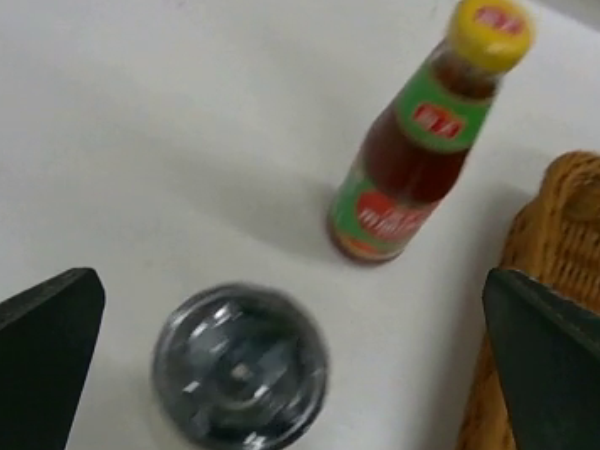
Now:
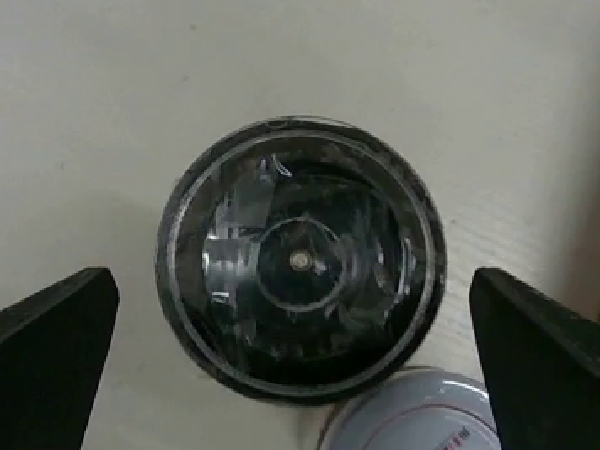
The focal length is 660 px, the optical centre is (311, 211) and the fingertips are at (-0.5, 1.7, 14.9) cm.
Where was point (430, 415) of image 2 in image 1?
out of view
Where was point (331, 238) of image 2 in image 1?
[259, 358]
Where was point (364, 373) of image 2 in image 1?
[275, 440]
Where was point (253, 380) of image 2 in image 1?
[207, 438]
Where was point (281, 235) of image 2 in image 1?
[230, 354]
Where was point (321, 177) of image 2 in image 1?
[254, 321]
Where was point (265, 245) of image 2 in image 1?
[220, 358]
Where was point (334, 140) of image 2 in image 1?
[264, 299]
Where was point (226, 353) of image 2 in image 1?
[191, 419]
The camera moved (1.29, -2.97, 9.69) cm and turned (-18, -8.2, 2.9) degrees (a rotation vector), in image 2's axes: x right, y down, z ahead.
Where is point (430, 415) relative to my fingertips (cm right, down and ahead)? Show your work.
Same point in image 1: out of view, so can't triangulate
Depth by eye ≈ 17.1 cm
Right of the camera = (x - centre x) · depth / focal length = (430 - 311) · 17.1 / 660 = 3.1 cm
Down from the camera = (y - centre y) · depth / focal length = (415 - 211) · 17.1 / 660 = 5.3 cm
From the fingertips = (right, down, depth) - fingertips = (3.1, 5.3, 17.1) - (-0.5, 1.7, 14.9) = (3.6, 3.6, 2.2) cm
If I closed now, would that point be between the fingertips? no
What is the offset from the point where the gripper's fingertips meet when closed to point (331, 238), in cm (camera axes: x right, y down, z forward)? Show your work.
Same point in image 1: (259, 358)
Lens distortion: small
Without the rotation = (259, 358) rotated by (18, 8.2, -2.9) degrees = (357, 148)
Disparity in y = 148 - 238 = -90 px
Pixels from centre = 148 - 211 = -63 px
Depth = (focal length · move down - pixels from centre · move ahead) / disparity = (660 · (-2.97) - (-63) · 9.69) / (-90) = (-1960.2 - (-610.47)) / (-90) = -1349.73 / (-90) = 15.0 cm
Right of the camera = (x - centre x) · depth / focal length = (331 - 311) · 15.0 / 660 = 0.5 cm
Down from the camera = (y - centre y) · depth / focal length = (238 - 211) · 15.0 / 660 = 0.6 cm
From the fingertips = (right, down, depth) - fingertips = (0.5, 0.6, 15.0) - (-0.5, 1.7, 14.9) = (1.0, -1.1, 0.1) cm
If I closed now, would that point be between the fingertips? maybe
